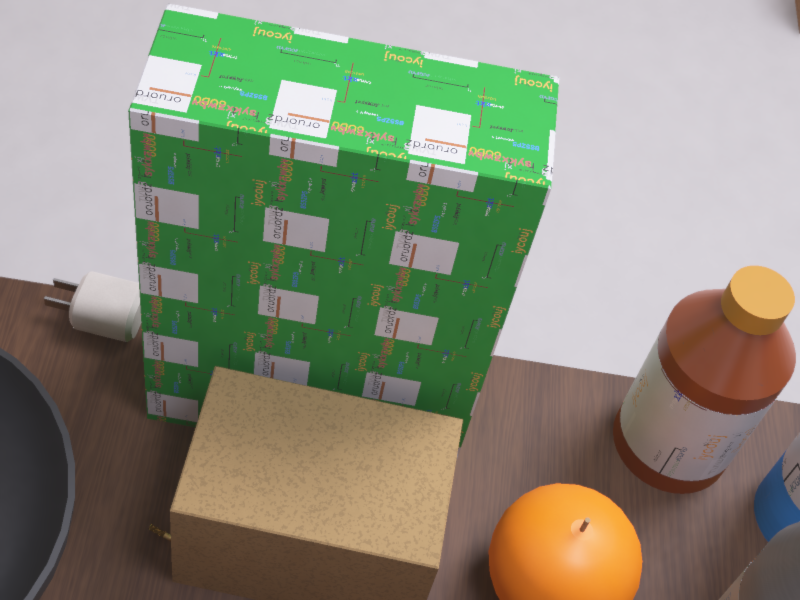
Between the box seen at (311, 494) and the charger seen at (101, 305), the object deeper in the scene is the charger.
The range offset of the surface at (543, 337) beyond the bottle seen at (707, 382) is 40 inches.
In the real scene, the box seen at (311, 494) and the bottle seen at (707, 382) are separated by 8 inches, point to point.
The distance from the camera to the surface at (359, 347) is 22 inches.
